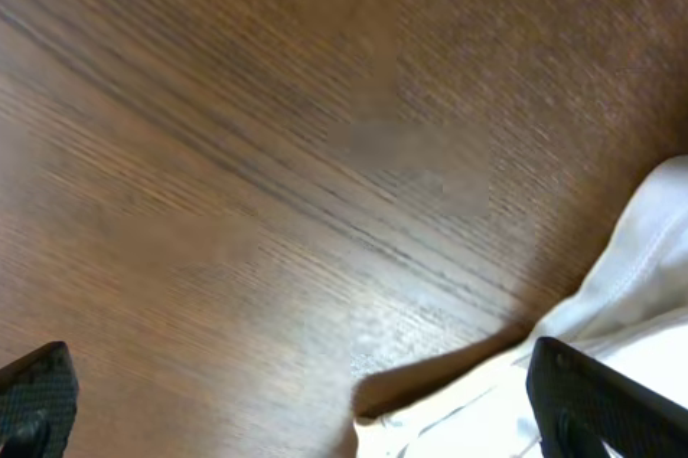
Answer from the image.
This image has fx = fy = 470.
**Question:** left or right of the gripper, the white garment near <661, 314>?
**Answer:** right

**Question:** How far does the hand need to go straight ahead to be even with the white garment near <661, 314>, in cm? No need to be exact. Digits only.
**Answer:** 7

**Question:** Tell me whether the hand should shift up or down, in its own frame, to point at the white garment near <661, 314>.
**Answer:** down

